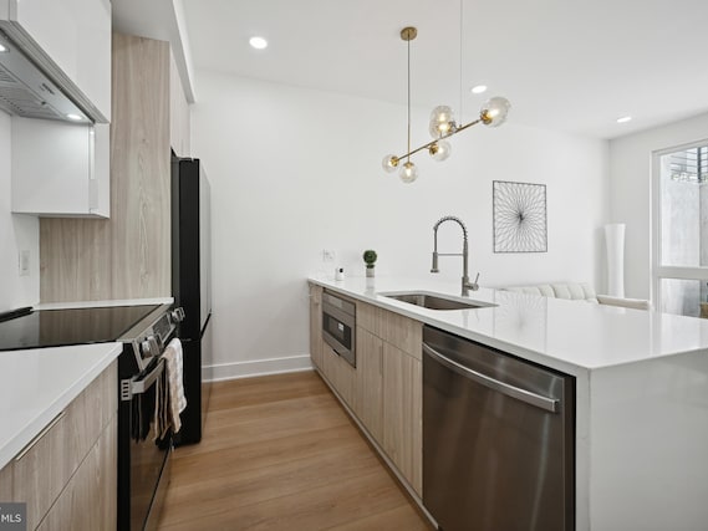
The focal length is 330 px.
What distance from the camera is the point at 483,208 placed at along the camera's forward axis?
4.16 metres

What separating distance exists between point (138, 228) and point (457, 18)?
2.49 m

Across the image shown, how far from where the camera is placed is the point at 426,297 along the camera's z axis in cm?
222

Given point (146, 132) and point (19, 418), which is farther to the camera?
point (146, 132)

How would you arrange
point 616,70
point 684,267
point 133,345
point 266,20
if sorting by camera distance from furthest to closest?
point 684,267
point 616,70
point 266,20
point 133,345

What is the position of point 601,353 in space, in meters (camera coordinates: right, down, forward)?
(0.63, 0.22, 0.88)

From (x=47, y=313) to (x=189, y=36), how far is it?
7.27ft

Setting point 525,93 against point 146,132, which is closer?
point 146,132

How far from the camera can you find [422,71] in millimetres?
3053

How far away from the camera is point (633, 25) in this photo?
8.31ft

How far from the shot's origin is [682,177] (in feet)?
14.4

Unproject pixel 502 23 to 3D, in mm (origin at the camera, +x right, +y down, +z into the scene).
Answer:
(1040, -1718, 2423)

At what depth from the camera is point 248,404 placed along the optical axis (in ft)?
8.22

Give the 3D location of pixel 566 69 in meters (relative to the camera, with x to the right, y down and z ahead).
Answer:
(1.89, -1.76, 3.09)

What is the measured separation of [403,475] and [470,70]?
321cm

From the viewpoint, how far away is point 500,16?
236 centimetres

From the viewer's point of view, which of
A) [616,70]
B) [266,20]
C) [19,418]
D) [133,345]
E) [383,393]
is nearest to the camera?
[19,418]

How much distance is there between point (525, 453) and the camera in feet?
3.11

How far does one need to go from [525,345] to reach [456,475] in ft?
1.95

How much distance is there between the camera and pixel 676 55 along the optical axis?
2.93 meters

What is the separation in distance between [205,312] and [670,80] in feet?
15.4

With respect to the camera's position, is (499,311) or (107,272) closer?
(499,311)

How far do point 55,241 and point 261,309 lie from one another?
1.68 m
